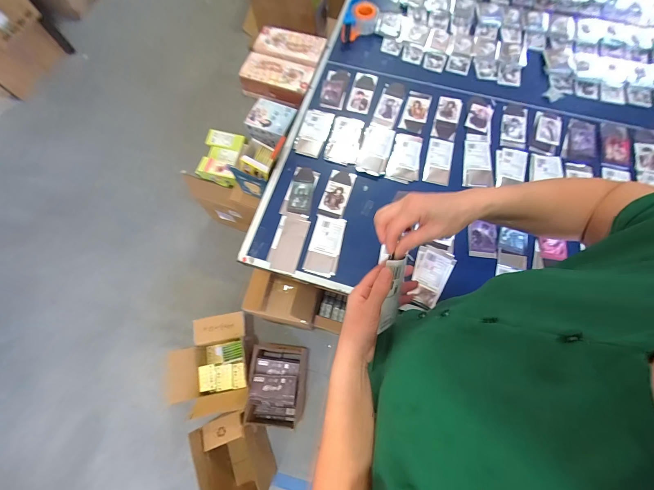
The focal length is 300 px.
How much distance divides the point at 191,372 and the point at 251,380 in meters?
0.283

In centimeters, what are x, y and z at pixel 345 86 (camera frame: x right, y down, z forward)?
(6.4, -54.4, 101.5)

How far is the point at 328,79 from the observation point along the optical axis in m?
1.025

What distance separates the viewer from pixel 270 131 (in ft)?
3.219

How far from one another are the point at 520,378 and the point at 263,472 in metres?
1.227

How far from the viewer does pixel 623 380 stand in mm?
152

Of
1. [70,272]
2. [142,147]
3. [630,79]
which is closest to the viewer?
[630,79]

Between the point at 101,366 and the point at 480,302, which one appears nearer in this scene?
the point at 480,302

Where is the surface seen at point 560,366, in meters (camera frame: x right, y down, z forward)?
(0.144, 0.075, 0.182)

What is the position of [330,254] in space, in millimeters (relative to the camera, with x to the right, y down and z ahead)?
(8, 25, 802)

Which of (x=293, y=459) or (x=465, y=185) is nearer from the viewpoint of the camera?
(x=465, y=185)

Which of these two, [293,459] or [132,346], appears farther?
[132,346]

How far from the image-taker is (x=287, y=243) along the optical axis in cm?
81.8

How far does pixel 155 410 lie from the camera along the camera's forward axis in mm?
1394

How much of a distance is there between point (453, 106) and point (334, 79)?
1.333ft

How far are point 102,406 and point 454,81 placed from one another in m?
2.026

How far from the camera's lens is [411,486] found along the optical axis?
0.623ft

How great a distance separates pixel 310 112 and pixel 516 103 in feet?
2.296

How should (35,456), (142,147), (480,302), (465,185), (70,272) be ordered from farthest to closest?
(142,147), (70,272), (35,456), (465,185), (480,302)

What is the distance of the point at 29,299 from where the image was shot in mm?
1644

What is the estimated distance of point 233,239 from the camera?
1.771 meters

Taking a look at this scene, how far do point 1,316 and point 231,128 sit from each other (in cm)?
169.3

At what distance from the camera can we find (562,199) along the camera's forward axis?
392mm
